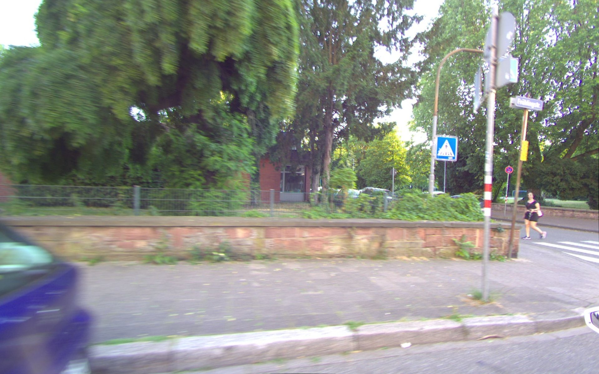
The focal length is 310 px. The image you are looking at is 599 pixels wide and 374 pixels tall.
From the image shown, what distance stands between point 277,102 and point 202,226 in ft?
7.89

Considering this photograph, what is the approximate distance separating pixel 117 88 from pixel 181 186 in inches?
97.1

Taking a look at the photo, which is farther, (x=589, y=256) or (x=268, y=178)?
(x=268, y=178)

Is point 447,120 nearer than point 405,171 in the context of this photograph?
Yes

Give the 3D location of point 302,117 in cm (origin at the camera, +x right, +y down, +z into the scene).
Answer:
(2, -274, 1210)

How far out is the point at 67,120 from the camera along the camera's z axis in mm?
4541

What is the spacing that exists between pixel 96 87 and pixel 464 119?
2354 centimetres

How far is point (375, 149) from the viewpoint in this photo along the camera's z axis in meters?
48.5

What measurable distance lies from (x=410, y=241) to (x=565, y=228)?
36.9 ft

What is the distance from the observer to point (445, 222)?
6468 millimetres

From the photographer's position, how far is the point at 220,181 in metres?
7.00

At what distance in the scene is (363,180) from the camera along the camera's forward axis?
5984cm

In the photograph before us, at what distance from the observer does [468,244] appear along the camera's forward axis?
659 centimetres

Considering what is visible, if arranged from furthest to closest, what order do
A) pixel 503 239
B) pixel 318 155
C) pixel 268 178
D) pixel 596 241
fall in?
pixel 268 178, pixel 318 155, pixel 596 241, pixel 503 239

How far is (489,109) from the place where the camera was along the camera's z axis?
157 inches

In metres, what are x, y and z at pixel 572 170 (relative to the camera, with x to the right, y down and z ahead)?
(16.64, -1.09, 18.90)

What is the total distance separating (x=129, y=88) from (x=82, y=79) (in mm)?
635

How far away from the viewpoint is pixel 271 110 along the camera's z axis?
4.82 meters

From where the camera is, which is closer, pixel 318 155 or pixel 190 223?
pixel 190 223

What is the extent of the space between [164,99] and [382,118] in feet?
24.6

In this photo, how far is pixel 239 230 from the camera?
547cm

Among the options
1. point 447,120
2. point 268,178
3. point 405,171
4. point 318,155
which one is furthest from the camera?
point 405,171

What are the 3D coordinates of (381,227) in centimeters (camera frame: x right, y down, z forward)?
(159, 74, 613)
